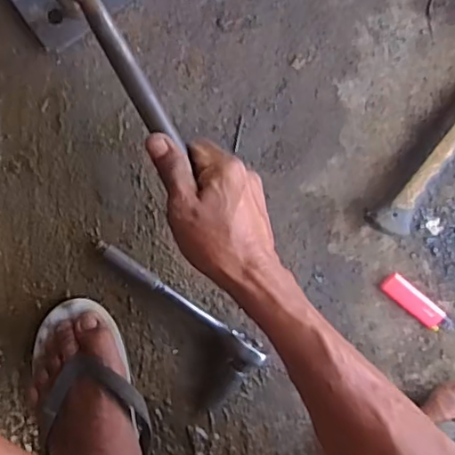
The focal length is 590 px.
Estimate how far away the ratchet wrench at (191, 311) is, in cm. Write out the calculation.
Edge pixels: (98, 243), (264, 365)
Physical size across the view ~ 19.7 cm
Size in pixels = sqrt((264 - 98)**2 + (365 - 243)**2) = 206 px
Distance = focal length * physical size / size in pixels = 590 * 19.7 / 206 = 56.4 cm
